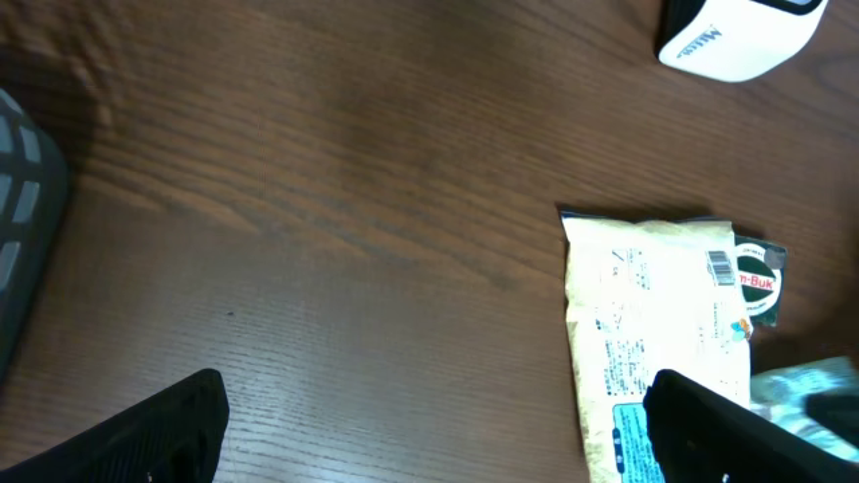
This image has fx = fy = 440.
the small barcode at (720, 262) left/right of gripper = right
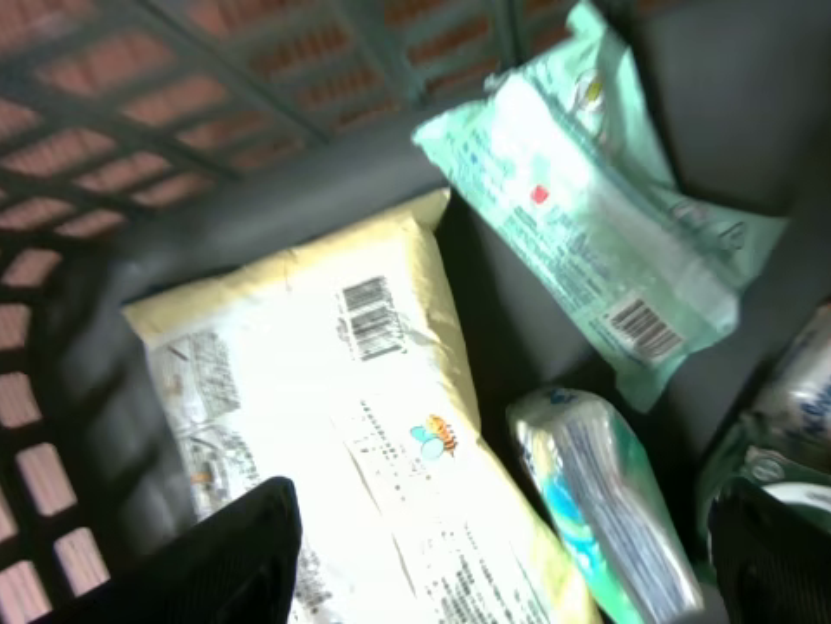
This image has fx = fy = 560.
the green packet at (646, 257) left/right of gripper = right
